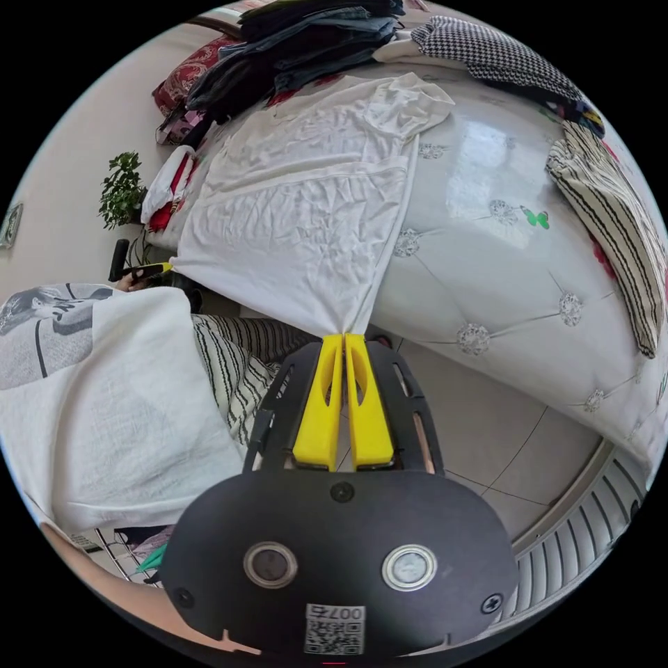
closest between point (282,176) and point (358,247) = point (358,247)
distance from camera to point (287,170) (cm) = 24.2
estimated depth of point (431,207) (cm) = 16.3
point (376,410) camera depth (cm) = 7.2
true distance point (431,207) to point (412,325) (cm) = 13.0
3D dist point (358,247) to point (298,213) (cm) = 10.2
